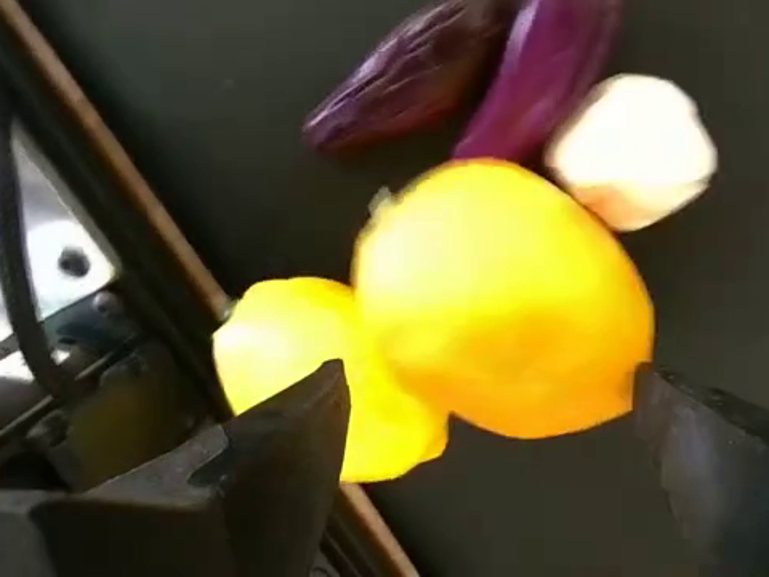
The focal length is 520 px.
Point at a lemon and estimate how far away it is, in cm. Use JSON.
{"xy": [503, 306], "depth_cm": 10.0}
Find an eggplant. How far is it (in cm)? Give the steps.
Pixel: (564, 31)
Opposite edges: (502, 62), (581, 98)
Size in the image = sqrt((581 - 502)^2 + (98 - 62)^2) = 87 px
Actual size ≈ 1.9 cm
Depth = focal length * actual size / size in the image = 520 * 1.9 / 87 = 11.4 cm
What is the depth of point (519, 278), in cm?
9.9
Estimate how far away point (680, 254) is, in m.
0.140
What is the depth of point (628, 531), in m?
0.190
